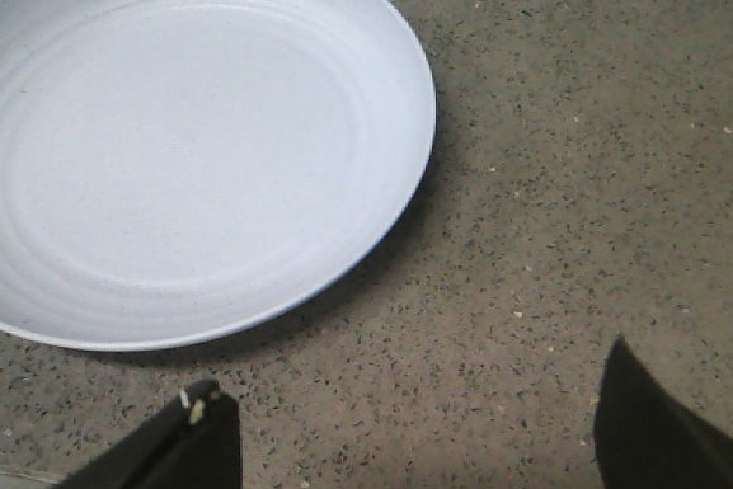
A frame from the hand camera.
**Question:** To point the jaws dead-on at the plate at pixel [217, 122], how much should they move horizontally and vertically in the tool frame, in mm?
**Answer:** Left: 93 millimeters; up: 21 millimeters.

**Question:** Would the plate at pixel [217, 122] remain out ahead of the end effector after it moves 110 millimeters forward? Return a boolean.
**Answer:** True

